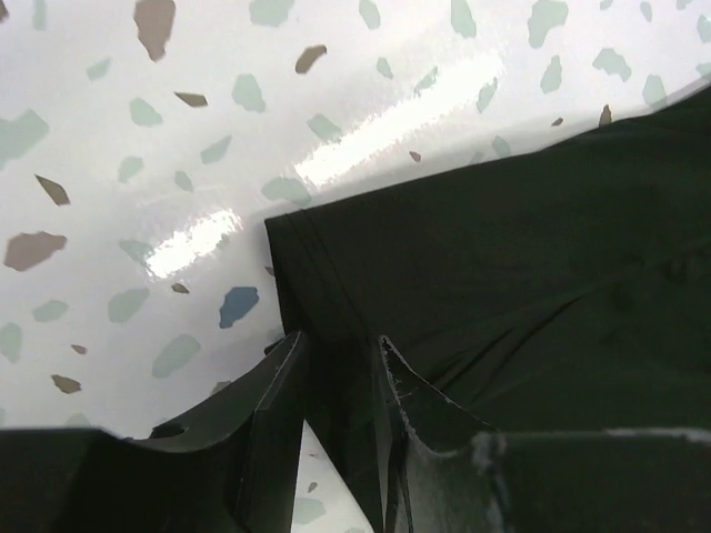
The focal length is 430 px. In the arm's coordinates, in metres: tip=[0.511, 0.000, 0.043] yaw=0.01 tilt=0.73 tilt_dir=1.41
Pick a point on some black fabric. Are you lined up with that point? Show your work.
Black fabric: pixel (537, 282)
Going straight down, the gripper lands at: (333, 328)
Error right in the picture ≈ 0.087 m
Error up in the picture ≈ 0.015 m
Picture right, in the arm's axes = (cos(yaw), sin(yaw)) = (cos(0.01), sin(0.01)) = (1.000, 0.010)
Picture up, in the arm's axes = (-sin(yaw), cos(yaw)) = (-0.010, 1.000)
Move = error right · picture right + error up · picture up = 0.087 · (1.000, 0.010) + 0.015 · (-0.010, 1.000) = (0.087, 0.016) m
New position = tip + move = (0.511, 0.000) + (0.087, 0.016) = (0.598, 0.016) m
Distance to move = √(0.087² + 0.016²) = 0.088 m
Lined up (within 0.02 m)? 0.088 ≥ 0.02, so no
